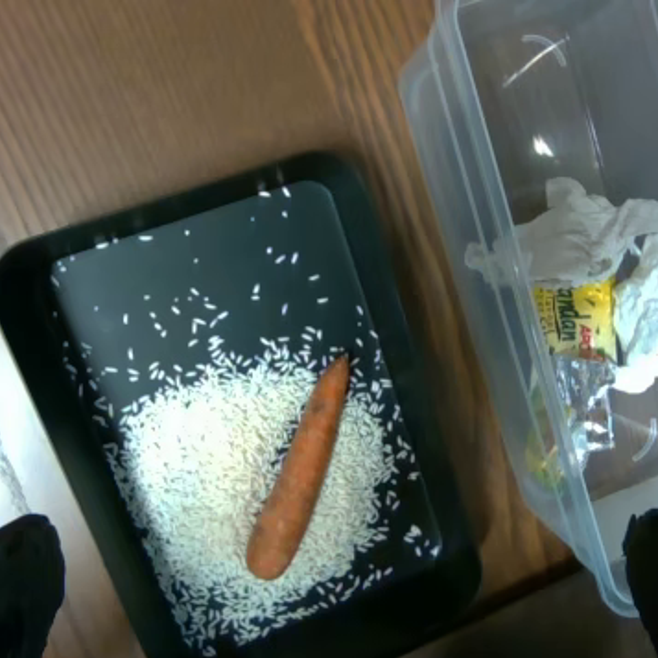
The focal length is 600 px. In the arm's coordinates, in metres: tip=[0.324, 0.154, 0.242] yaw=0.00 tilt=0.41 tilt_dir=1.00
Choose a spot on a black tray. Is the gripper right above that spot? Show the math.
Black tray: pixel (107, 268)
Going straight down, the gripper lands at: (236, 342)
Offset right in the picture ≈ -0.068 m
Offset up in the picture ≈ 0.041 m
Picture right, in the arm's axes = (cos(yaw), sin(yaw)) = (cos(0.00), sin(0.00)) = (1.000, 0.000)
Picture up, in the arm's axes = (-sin(yaw), cos(yaw)) = (0.000, 1.000)
Move = offset right * picture right + offset up * picture up = -0.068 * (1.000, 0.000) + 0.041 * (0.000, 1.000) = (-0.068, 0.041) m
Target = tip + move = (0.324, 0.154) + (-0.068, 0.041) = (0.256, 0.195) m
Length of the move = sqrt((-0.068)^2 + 0.041^2) = 0.079 m
Lined up (within 0.02 m)? 0.079 >= 0.02, so no
